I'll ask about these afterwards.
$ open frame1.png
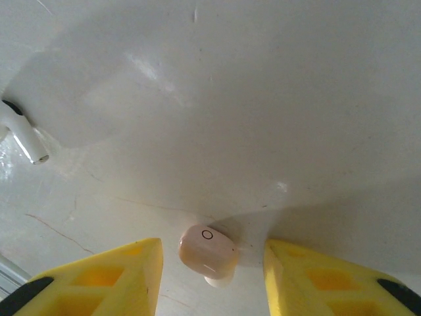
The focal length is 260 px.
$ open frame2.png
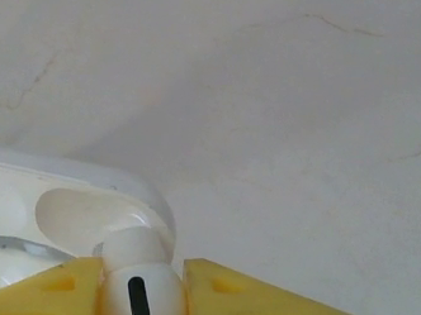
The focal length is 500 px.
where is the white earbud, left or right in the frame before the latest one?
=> Left
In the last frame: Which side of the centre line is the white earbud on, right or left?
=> Left
